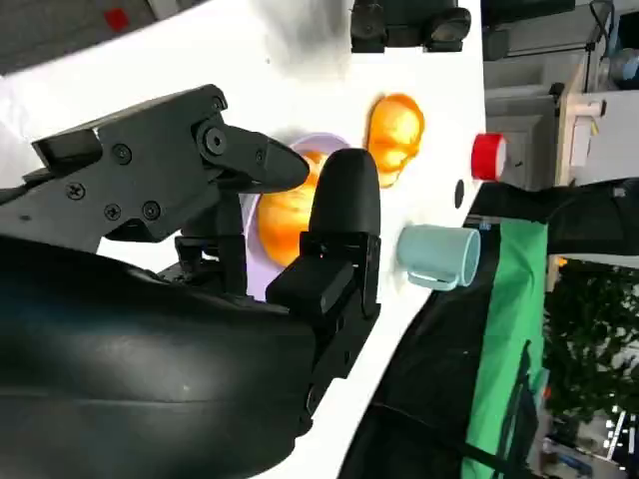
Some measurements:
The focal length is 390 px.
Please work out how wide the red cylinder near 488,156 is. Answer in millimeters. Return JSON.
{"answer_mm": 71}
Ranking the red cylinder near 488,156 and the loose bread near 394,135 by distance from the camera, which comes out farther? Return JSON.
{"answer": "red cylinder"}
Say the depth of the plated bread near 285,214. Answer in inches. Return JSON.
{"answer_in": 11.5}
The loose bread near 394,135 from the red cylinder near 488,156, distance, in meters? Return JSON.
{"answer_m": 0.433}
